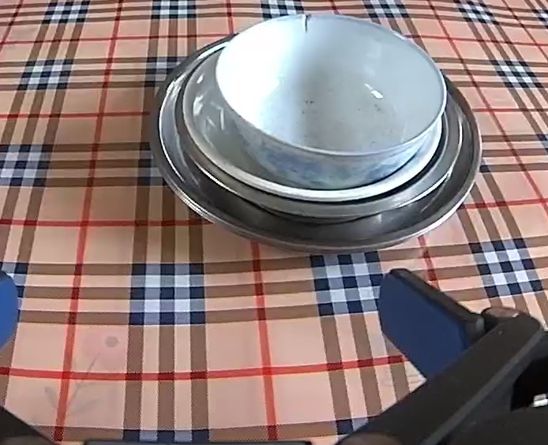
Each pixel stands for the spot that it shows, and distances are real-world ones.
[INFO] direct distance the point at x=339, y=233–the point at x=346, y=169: 4 cm
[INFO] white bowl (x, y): x=332, y=99
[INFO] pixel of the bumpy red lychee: Not in this picture
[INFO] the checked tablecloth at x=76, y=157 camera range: 38 cm
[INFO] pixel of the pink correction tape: No pink correction tape in view
